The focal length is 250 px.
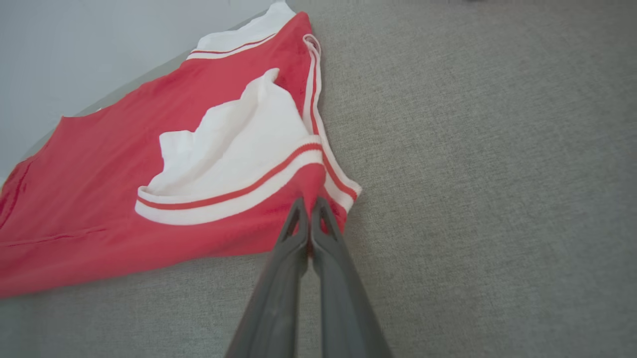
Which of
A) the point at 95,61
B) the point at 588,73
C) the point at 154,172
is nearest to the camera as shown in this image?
the point at 588,73

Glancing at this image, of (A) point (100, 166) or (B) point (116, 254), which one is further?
(A) point (100, 166)

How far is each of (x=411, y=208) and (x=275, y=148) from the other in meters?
0.094

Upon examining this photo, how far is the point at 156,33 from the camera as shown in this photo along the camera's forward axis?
52.0 cm

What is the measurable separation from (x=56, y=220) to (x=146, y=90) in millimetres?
176

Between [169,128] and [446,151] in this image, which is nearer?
[446,151]

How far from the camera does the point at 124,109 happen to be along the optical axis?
30.4 cm

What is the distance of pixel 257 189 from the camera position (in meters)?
0.151

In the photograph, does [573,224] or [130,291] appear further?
[130,291]

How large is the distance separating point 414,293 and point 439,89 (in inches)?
5.10

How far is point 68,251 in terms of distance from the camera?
0.203m

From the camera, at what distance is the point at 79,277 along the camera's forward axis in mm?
185

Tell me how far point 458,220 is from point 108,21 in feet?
2.424

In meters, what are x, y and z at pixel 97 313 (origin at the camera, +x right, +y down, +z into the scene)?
(-0.162, 0.085, 0.171)

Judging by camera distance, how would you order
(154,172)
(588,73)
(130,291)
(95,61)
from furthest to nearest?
(95,61) > (154,172) > (130,291) > (588,73)

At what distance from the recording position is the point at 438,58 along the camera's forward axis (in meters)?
0.173

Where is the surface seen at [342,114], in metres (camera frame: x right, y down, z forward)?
(0.017, -0.060, 0.176)

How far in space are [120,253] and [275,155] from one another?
13.5cm

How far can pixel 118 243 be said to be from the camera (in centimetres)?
18.3

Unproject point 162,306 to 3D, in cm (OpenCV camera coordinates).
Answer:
(-10.2, 7.1, 15.7)

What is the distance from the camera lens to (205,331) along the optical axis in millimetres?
142

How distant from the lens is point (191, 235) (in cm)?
15.8

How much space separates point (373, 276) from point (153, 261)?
150mm
